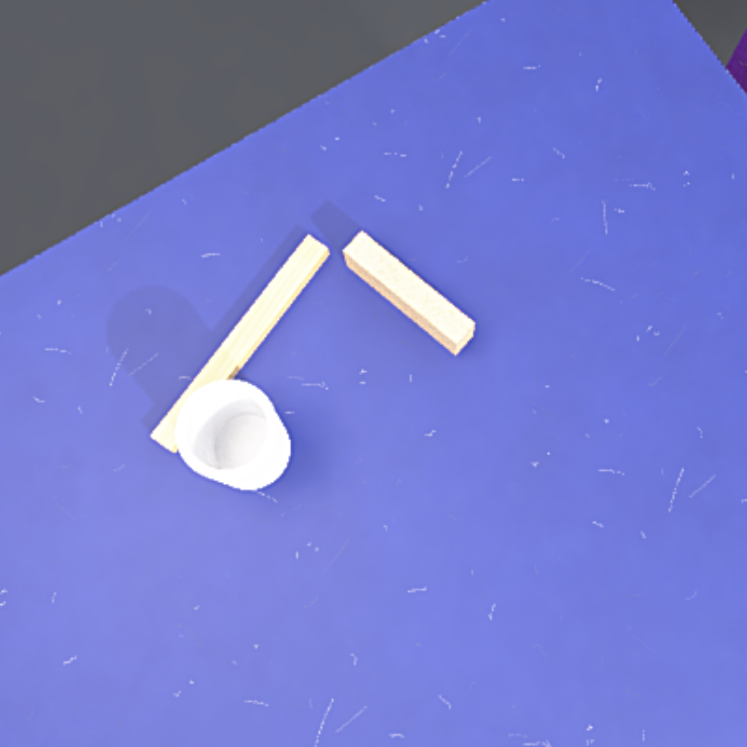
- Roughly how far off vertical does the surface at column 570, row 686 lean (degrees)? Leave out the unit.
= 90
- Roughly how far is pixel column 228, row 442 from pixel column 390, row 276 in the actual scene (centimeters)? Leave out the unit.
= 14
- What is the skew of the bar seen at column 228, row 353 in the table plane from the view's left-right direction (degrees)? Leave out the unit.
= 54
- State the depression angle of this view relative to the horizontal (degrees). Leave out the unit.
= 76
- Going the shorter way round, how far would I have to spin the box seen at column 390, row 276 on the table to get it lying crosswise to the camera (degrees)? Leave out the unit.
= 41
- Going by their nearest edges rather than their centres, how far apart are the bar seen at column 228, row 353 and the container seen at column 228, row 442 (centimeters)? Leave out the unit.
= 1
